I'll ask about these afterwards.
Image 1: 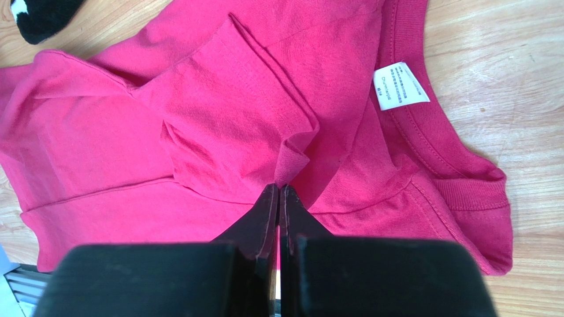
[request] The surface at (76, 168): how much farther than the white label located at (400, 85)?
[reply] 0.203m
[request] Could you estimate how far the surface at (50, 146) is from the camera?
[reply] 0.386m
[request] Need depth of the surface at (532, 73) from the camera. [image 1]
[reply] 0.149m
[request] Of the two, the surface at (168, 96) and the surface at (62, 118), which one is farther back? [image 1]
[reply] the surface at (62, 118)
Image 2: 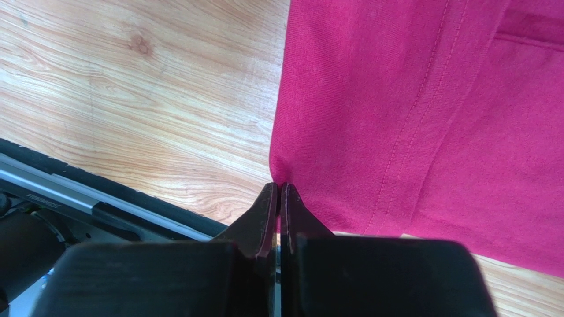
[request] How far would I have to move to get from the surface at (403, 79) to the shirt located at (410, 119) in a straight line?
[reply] 0.021m
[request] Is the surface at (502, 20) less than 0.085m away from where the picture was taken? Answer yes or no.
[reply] no
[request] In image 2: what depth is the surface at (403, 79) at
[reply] 0.134m
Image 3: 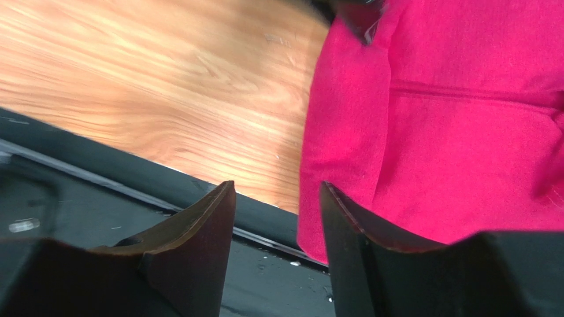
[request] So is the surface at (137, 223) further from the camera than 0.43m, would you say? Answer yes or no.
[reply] no
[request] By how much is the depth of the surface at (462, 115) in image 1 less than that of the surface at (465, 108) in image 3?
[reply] 0.028m
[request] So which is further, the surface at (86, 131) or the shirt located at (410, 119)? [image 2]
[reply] the surface at (86, 131)
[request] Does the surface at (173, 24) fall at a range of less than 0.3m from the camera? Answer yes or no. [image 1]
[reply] yes
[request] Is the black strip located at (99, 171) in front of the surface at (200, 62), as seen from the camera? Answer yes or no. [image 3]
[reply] no
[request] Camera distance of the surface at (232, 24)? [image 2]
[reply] 0.153m
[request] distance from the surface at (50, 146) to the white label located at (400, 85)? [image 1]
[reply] 0.444m
